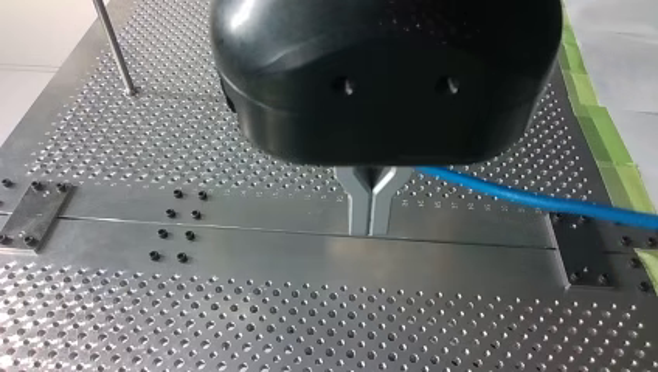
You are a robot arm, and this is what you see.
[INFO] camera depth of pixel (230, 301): 19.1 in
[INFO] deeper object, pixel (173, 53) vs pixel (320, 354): Pixel (173, 53)
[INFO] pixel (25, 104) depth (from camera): 68.1 in
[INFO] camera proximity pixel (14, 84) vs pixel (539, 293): Pixel (539, 293)
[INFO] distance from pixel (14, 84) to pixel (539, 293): 79.4 in
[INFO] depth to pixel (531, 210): 22.6 in
